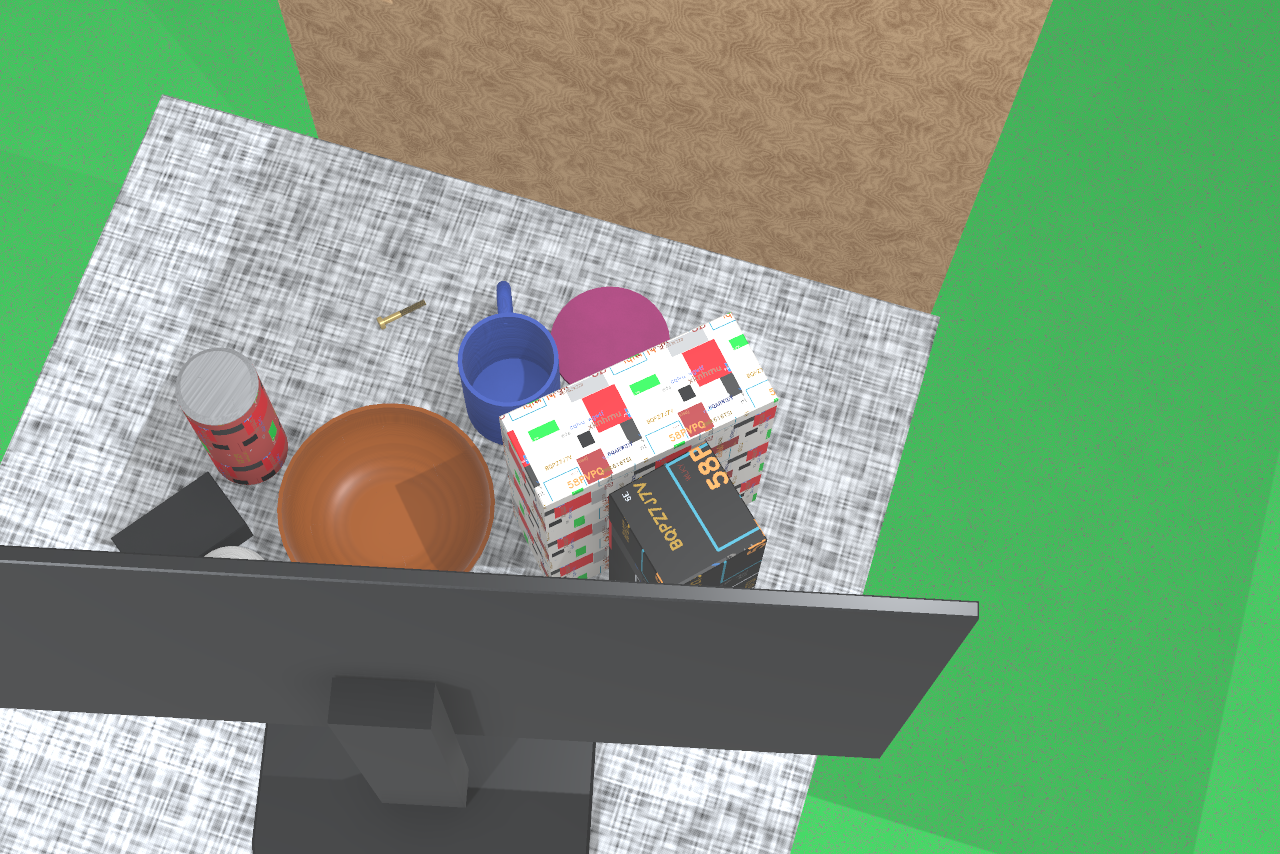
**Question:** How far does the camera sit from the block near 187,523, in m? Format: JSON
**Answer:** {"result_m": 1.36}

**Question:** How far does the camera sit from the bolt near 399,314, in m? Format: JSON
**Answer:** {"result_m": 1.44}

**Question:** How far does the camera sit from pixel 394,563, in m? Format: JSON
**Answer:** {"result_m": 1.38}

